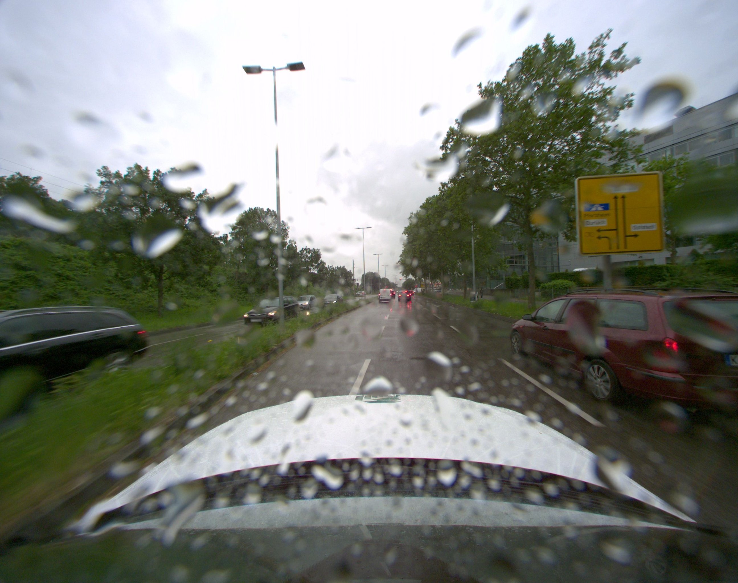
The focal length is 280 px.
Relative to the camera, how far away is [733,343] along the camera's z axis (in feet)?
8.07

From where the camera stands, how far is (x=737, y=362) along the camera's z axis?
247 cm

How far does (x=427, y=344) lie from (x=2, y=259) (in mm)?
27434

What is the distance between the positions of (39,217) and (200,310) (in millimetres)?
33315

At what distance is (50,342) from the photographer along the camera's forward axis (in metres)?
4.09

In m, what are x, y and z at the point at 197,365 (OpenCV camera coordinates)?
(-2.90, 1.22, 4.53)

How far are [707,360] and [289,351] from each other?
7.25m

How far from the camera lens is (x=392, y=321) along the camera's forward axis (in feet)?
46.0

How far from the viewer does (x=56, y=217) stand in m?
39.5

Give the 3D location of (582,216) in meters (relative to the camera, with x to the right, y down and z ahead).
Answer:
(7.04, -2.46, 9.35)

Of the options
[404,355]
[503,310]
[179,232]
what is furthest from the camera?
[179,232]

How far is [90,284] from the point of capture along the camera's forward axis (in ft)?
68.1

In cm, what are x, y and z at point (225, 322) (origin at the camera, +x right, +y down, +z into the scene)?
(-1000, 218, 1854)

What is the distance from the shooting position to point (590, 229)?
30.6 feet

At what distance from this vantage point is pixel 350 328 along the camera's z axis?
453 inches

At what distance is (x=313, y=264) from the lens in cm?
4936

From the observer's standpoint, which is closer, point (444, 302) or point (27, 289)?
point (27, 289)

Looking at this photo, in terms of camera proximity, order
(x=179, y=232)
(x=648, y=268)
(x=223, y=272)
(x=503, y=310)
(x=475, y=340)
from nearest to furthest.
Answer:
1. (x=475, y=340)
2. (x=503, y=310)
3. (x=179, y=232)
4. (x=648, y=268)
5. (x=223, y=272)

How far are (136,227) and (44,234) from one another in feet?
132

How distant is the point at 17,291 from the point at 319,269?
116 ft

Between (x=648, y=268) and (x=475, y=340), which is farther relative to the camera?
(x=648, y=268)

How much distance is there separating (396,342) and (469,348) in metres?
2.10

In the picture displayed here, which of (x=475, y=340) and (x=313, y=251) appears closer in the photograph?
(x=475, y=340)
